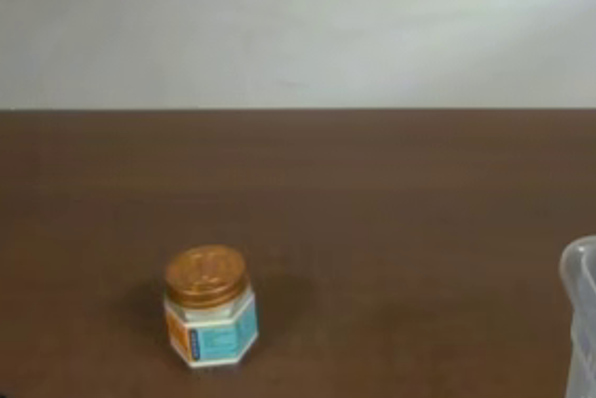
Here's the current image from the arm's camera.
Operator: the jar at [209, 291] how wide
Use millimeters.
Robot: 44 millimeters
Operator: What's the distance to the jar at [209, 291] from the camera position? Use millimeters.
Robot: 324 millimeters
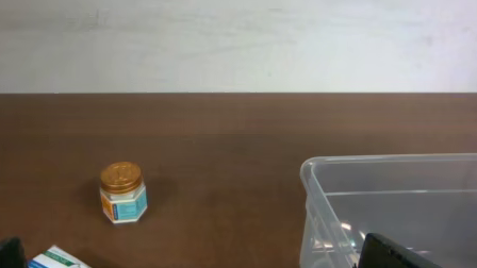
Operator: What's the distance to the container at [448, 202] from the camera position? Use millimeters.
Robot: 288 millimeters
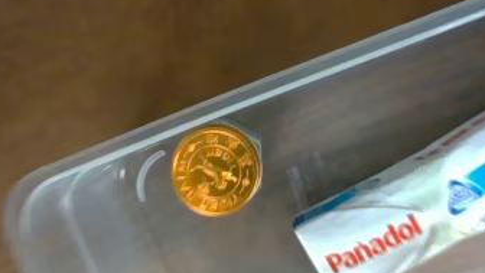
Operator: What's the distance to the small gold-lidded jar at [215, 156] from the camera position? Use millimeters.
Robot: 206 millimeters
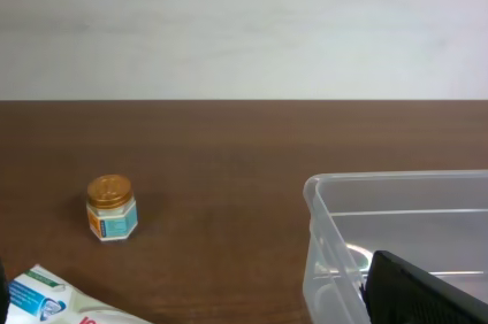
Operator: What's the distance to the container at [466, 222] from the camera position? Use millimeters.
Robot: 289 millimeters
